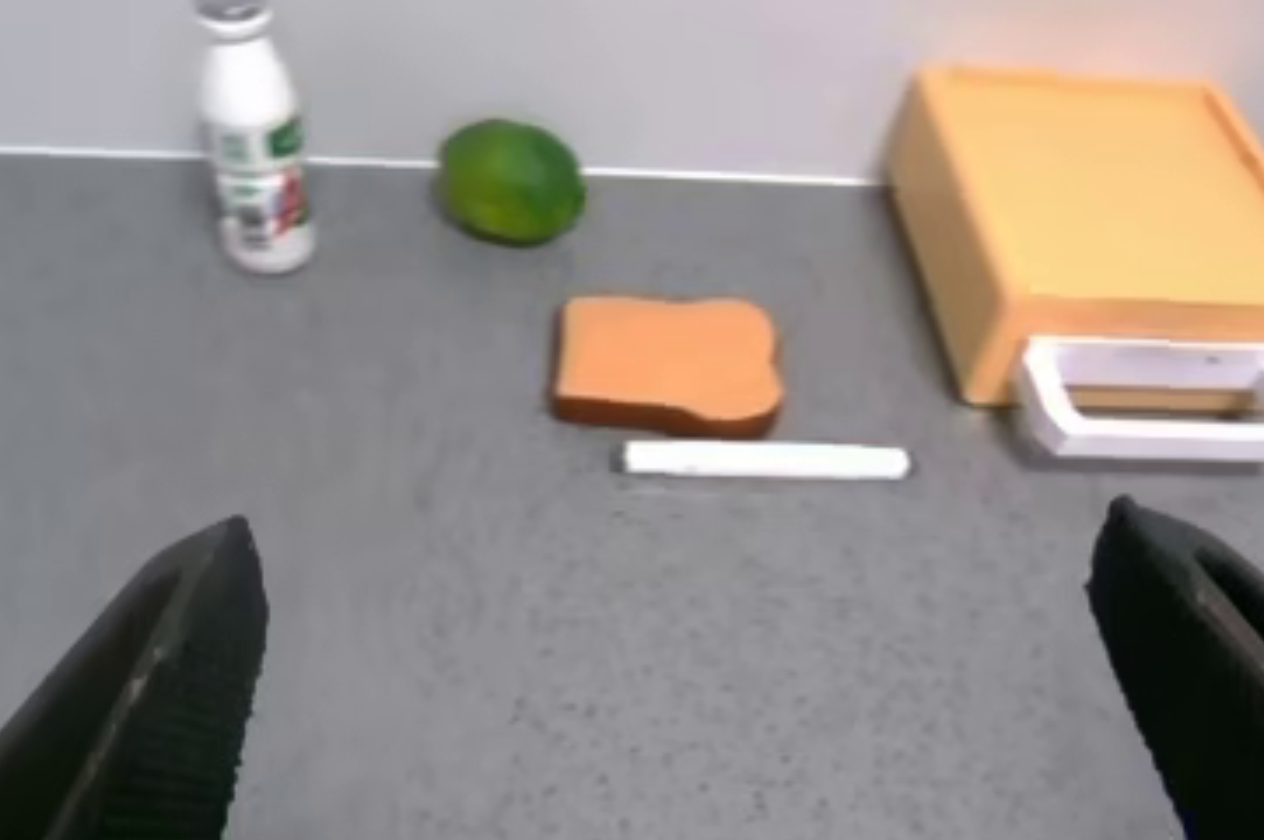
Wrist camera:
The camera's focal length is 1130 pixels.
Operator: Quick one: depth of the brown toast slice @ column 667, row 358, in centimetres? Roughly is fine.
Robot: about 58 centimetres
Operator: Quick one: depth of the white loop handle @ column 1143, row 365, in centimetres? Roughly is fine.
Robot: about 58 centimetres
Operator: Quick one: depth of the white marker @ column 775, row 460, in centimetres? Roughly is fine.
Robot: about 56 centimetres
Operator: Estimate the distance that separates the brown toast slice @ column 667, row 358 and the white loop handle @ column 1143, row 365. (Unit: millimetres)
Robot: about 247 millimetres
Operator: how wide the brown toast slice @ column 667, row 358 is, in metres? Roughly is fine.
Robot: about 0.11 metres
